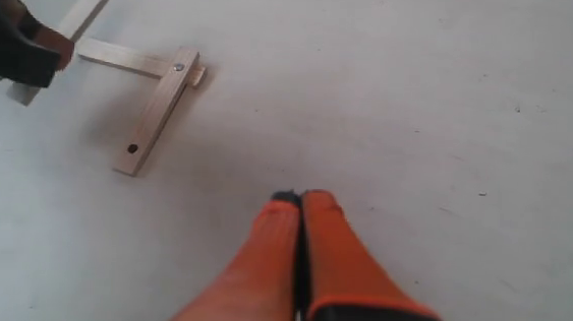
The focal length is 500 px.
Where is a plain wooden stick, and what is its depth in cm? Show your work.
Location: (169, 89)
Edges: (124, 172), (192, 48)
Size in pixels = √((192 − 124)² + (172 − 48)²) = 141 px
Physical size ≈ 11.0 cm
Distance = focal length × physical size / size in pixels = 500 × 11.0 / 141 = 39.0 cm
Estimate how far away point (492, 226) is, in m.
0.331
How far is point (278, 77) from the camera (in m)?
0.405
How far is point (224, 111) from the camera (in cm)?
38.8
